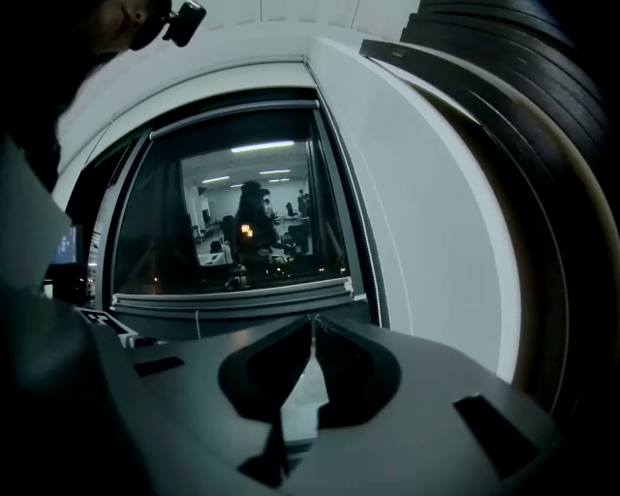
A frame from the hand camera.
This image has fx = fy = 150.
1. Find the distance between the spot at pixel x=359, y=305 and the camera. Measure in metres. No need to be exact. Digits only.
0.34
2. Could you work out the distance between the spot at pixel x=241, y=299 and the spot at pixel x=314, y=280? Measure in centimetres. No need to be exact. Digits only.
18
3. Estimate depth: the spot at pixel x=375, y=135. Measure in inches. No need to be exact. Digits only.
11
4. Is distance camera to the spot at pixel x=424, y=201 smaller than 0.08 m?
nope
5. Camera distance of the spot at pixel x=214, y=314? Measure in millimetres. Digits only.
295
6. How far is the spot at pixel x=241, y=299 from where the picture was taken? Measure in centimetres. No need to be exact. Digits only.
31
